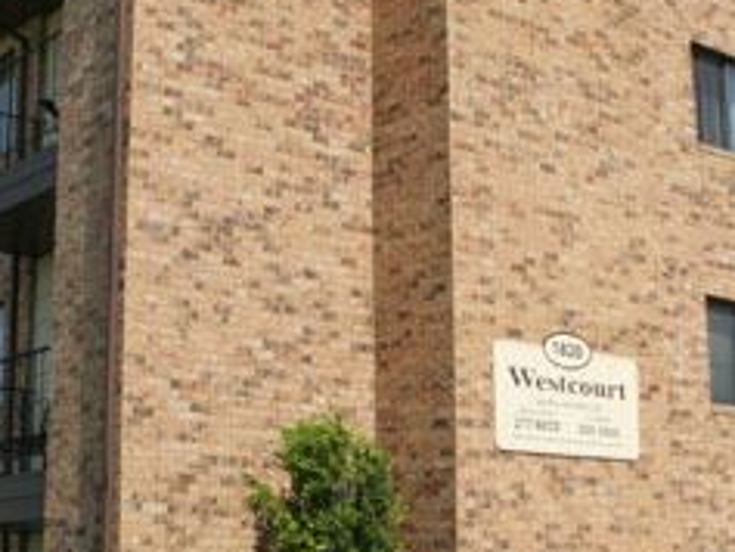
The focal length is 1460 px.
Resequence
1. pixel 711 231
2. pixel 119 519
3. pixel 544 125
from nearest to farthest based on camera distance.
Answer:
pixel 119 519 → pixel 544 125 → pixel 711 231

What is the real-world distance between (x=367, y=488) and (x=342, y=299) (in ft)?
6.95

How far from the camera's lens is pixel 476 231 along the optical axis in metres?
13.3

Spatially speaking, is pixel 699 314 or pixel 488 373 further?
pixel 699 314

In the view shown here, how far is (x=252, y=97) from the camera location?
13537 millimetres

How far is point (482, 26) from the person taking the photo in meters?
13.8

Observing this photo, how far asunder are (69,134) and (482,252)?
4.02 metres

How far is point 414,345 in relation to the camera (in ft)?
43.6

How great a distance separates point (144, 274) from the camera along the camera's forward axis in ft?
41.0

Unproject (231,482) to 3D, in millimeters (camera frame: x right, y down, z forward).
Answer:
(-1179, 1780, 12622)

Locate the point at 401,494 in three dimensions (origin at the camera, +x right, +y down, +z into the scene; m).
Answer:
(0.30, 1.94, 12.96)

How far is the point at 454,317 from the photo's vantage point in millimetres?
12899

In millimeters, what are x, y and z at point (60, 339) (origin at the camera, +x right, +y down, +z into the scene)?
(-2773, 574, 13185)

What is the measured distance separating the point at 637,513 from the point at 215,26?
6.08 m

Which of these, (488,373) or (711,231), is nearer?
(488,373)

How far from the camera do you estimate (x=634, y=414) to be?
1421 centimetres

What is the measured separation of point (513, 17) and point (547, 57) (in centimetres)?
55

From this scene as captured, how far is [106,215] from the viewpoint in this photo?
1295 centimetres

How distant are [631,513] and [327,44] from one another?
17.5ft

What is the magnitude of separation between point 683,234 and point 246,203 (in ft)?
18.5

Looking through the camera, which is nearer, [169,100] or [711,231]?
[169,100]

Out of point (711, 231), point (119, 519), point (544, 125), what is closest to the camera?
point (119, 519)

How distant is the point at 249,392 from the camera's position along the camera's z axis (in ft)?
42.2
